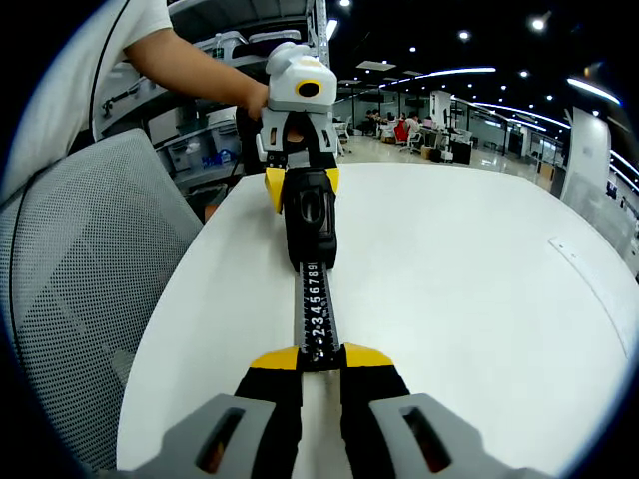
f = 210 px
which nearer the spot at pixel (366, 70) vs the spot at pixel (354, 238) = spot at pixel (354, 238)
which nearer the spot at pixel (464, 296) vs the spot at pixel (453, 395) = spot at pixel (453, 395)
which nearer the spot at pixel (408, 289) vs the spot at pixel (188, 365) = spot at pixel (188, 365)
